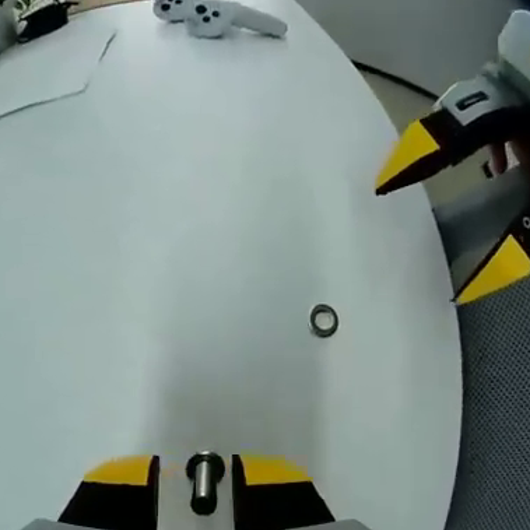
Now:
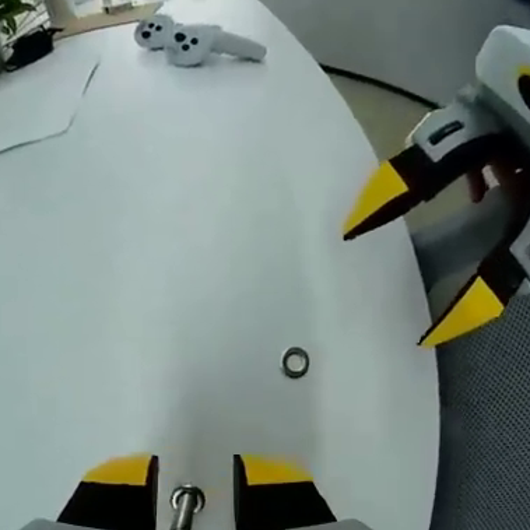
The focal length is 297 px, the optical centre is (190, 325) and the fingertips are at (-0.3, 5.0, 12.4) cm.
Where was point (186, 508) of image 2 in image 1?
[206, 475]
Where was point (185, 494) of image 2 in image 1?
[202, 462]
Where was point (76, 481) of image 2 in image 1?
[77, 481]
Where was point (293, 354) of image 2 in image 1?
[320, 312]
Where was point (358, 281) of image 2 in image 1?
[383, 247]
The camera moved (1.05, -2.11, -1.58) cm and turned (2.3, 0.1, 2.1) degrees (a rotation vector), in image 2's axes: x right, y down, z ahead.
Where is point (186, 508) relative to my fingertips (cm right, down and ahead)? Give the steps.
In image 1: (206, 475)
Lens distortion: too large to triangulate
Estimated depth: about 15.6 cm
Right of the camera: about -0.2 cm
Down from the camera: about 11.1 cm
Offset = (right, down, depth) - fingertips = (-0.2, 11.1, 15.6) - (-0.3, 5.0, 12.4) = (0.1, 6.1, 3.2) cm
Between the fingers? no
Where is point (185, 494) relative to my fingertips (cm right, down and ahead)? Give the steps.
In image 1: (202, 462)
Lens distortion: too large to triangulate
Estimated depth: about 16.3 cm
Right of the camera: about -0.3 cm
Down from the camera: about 10.5 cm
Offset = (right, down, depth) - fingertips = (-0.3, 10.5, 16.3) - (-0.3, 5.0, 12.4) = (0.0, 5.5, 3.9) cm
Between the fingers? no
